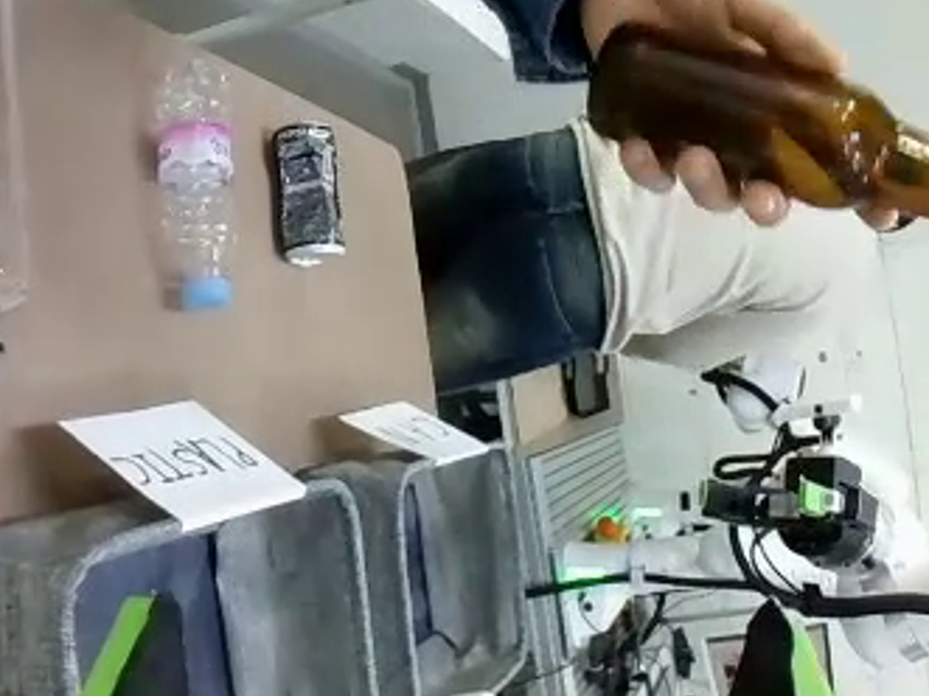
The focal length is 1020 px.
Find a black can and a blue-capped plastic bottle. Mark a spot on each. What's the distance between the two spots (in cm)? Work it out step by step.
Black can: at (307, 152), depth ~ 81.1 cm
Blue-capped plastic bottle: at (195, 133), depth ~ 65.6 cm
Difference in the image plane ~ 6.9 cm
Depth difference = 81.1 - 65.6 = 15.5 cm
Total distance = sqrt(difference in the image plane**2 + depth difference**2) = sqrt(6.9**2 + 15.5**2) = 17.0 cm
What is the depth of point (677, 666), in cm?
244.0
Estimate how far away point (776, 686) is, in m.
0.127
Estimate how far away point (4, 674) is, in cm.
43.0
